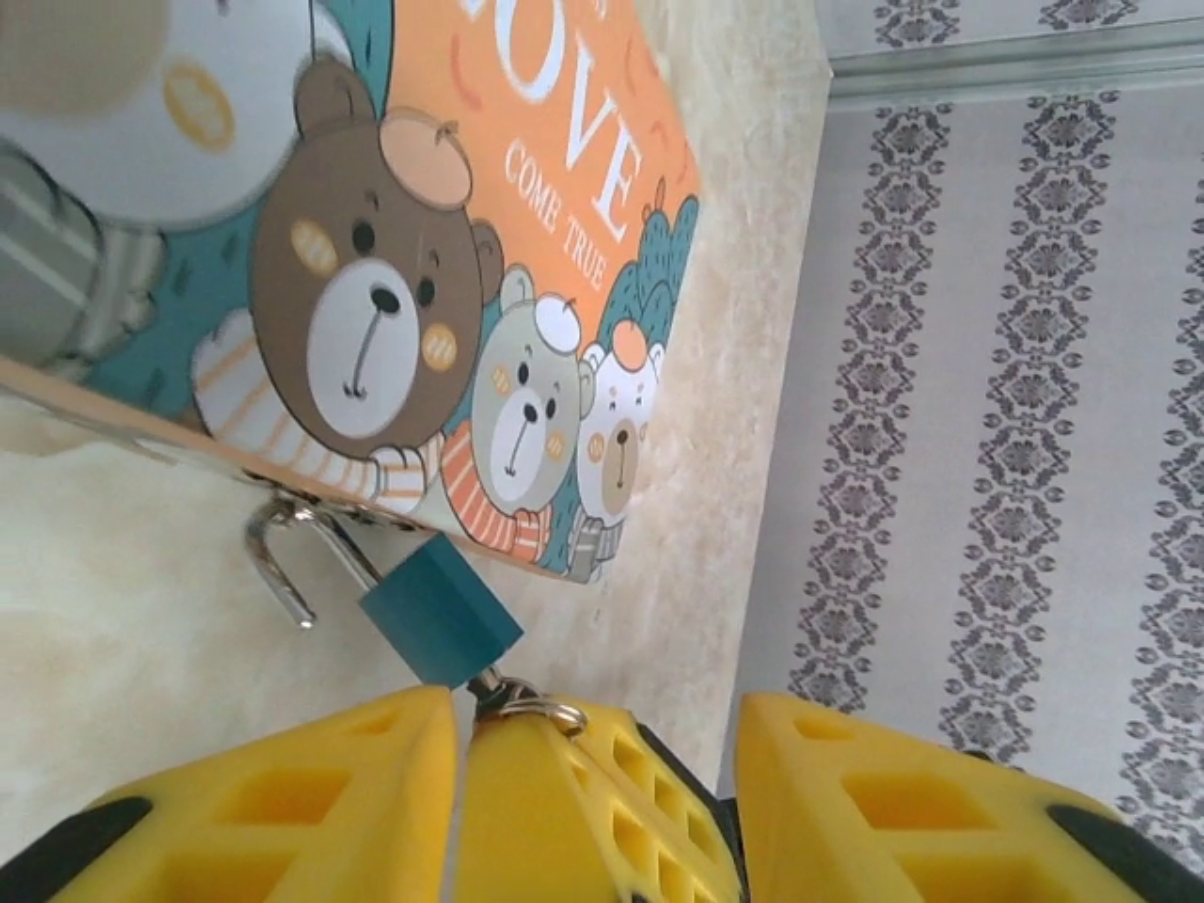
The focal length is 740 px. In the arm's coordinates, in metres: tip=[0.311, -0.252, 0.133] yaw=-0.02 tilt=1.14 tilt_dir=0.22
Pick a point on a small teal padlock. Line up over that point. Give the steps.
Small teal padlock: at (437, 612)
Going straight down, the gripper lands at: (53, 571)
Error right in the image ≈ 0.022 m
Error up in the image ≈ -0.002 m
Image right, in the arm's axes = (cos(yaw), sin(yaw)) = (cos(-0.02), sin(-0.02)) = (1.000, -0.020)
Image up, in the arm's axes = (-sin(yaw), cos(yaw)) = (0.020, 1.000)
Move = error right × image right + error up × image up = 0.022 × (1.000, -0.020) + (-0.002) × (0.020, 1.000) = (0.022, -0.002) m
Goal = tip + move = (0.311, -0.252) + (0.022, -0.002) = (0.333, -0.254) m
Distance to move = √(0.022² + (-0.002)²) = 0.022 m
Lined up already (within 0.02 m)? 0.022 ≥ 0.02, so no
